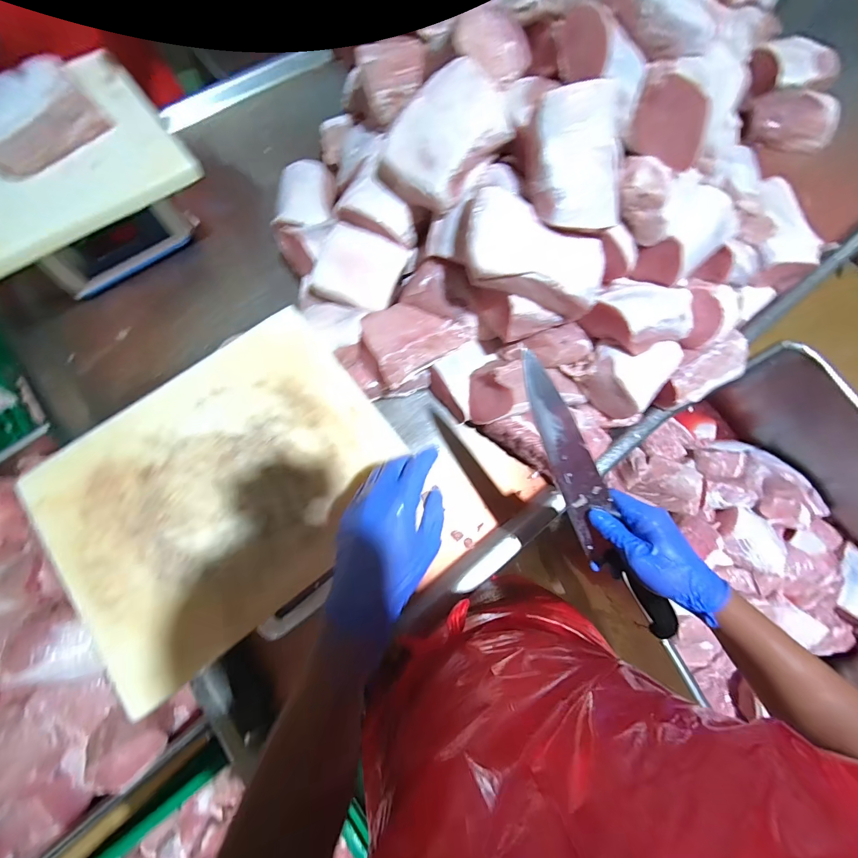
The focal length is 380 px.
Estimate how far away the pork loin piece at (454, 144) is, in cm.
53.2
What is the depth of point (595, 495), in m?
0.403
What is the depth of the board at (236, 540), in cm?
44.5
